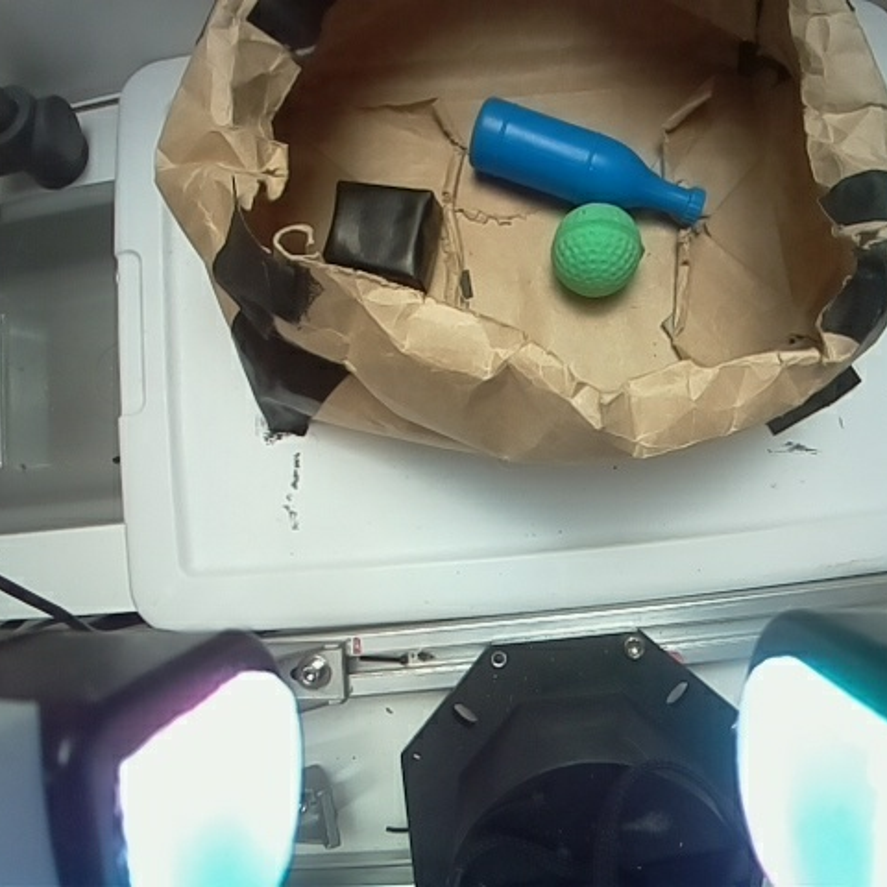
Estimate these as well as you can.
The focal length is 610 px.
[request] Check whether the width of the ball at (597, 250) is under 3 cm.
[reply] No.
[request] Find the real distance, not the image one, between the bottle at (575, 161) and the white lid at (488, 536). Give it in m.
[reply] 0.176
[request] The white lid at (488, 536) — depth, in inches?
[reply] 11.2
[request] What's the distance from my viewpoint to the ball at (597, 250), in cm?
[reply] 26.1
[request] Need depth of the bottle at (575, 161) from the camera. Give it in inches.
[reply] 10.7
